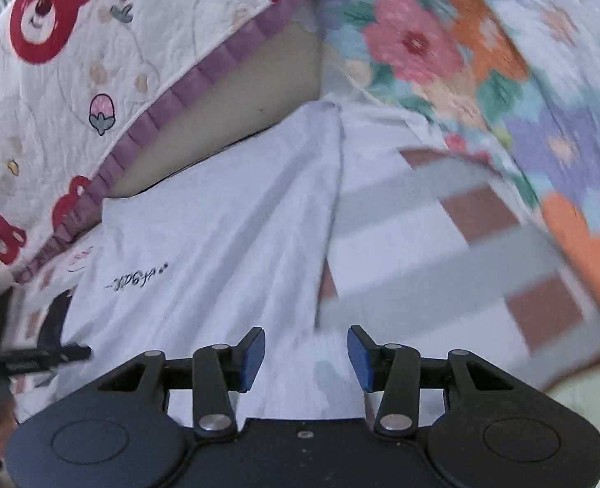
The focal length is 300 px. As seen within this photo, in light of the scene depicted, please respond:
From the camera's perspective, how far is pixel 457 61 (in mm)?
370

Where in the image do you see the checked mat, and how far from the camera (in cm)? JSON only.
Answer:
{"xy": [433, 247], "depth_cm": 32.8}

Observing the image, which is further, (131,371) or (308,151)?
(308,151)

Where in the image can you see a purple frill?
[139, 128]

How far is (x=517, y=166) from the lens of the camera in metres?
0.318

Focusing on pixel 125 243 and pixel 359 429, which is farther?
pixel 125 243

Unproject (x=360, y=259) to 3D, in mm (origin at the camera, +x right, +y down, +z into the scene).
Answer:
(70, 18, 356)

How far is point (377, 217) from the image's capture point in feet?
1.253

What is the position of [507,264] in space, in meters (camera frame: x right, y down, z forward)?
(0.223, 0.019, 0.278)

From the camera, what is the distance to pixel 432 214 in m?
0.352

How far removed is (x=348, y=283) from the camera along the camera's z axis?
0.342 metres

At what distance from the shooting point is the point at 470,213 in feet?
1.091

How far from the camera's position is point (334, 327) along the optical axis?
31.6cm

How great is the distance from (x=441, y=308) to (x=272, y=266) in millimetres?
210

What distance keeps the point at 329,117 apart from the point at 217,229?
277 millimetres

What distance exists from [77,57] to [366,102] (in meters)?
0.521

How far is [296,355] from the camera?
1.024 ft

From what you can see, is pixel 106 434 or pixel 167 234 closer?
pixel 106 434

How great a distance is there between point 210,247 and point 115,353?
222mm
